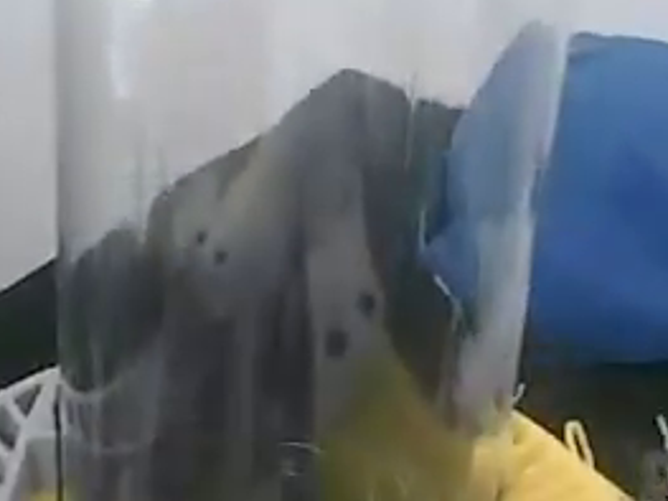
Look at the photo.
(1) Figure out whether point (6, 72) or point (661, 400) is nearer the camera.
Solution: Point (661, 400)
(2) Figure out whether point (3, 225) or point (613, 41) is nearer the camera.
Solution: Point (613, 41)
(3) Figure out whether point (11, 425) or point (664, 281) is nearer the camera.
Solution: Point (11, 425)
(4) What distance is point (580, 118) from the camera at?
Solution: 507 millimeters
